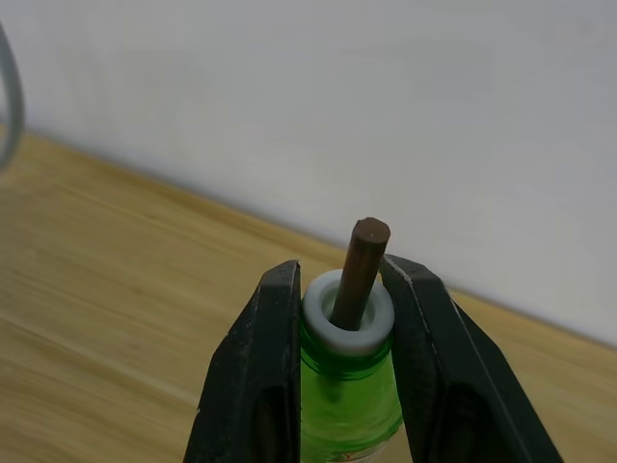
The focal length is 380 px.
Question: i need the depth for the green liquid bottle
I need it in m.
Answer: about 0.09 metres

Question: Measure the straight-line distance from the spot at <347, 264> to the spot at <120, 116>. I need it in m.
Answer: about 0.21 metres

